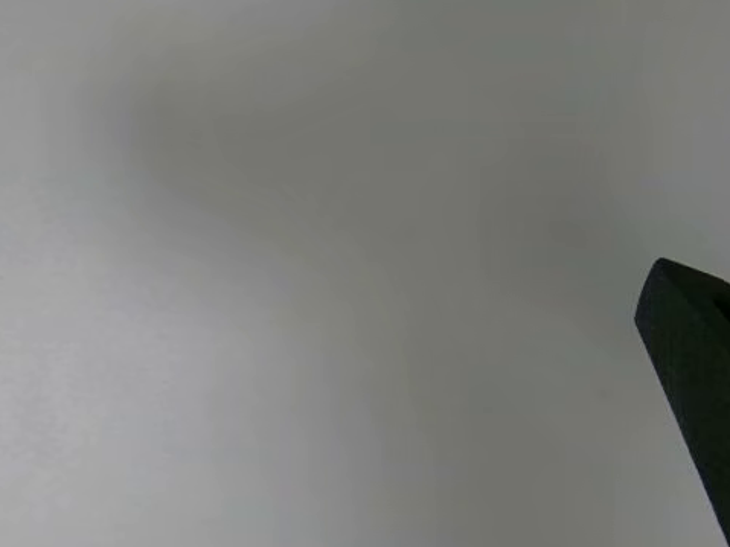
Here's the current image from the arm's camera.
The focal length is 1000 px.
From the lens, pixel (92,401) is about 26.3cm away.
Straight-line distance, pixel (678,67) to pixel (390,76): 7.7cm.
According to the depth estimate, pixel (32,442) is 26.1cm from the camera.
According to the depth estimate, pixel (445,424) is 28.3cm from the camera.
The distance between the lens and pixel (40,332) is 25.9cm.
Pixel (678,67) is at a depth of 28.8cm.
